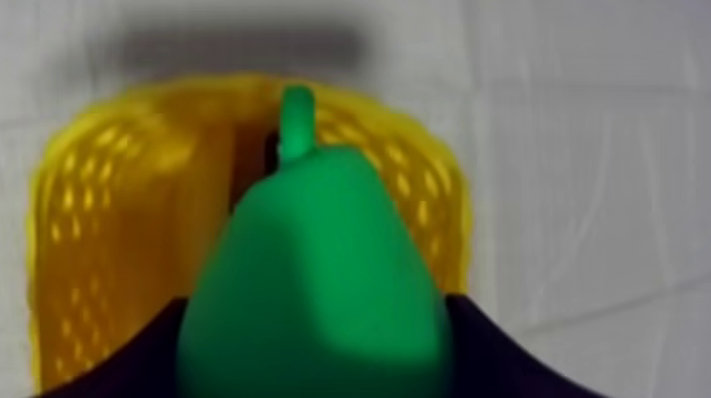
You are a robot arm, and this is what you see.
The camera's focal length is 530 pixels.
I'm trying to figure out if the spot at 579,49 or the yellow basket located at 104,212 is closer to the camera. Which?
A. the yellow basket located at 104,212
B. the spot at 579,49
A. the yellow basket located at 104,212
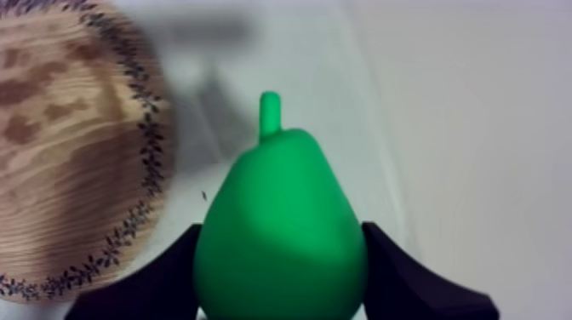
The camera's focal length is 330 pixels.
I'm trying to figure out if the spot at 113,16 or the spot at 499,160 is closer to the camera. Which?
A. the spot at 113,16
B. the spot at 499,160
A. the spot at 113,16
